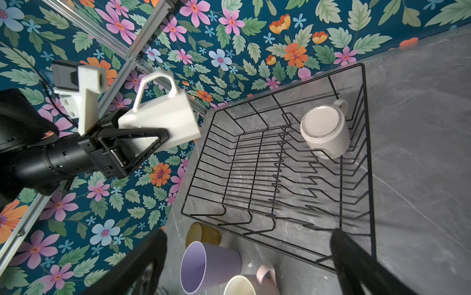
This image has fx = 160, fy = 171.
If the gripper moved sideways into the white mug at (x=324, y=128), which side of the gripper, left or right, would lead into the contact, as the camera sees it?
Right

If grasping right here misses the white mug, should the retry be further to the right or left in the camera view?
Right

